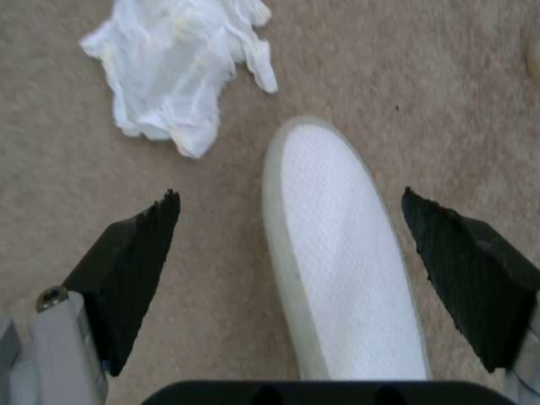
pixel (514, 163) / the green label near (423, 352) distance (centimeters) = Green label not visible.
pixel of the crumpled white tissue = (174, 67)
white slipper position in the image = (337, 253)
pixel (257, 94) depth (from camera) (centimeters) = 19.7
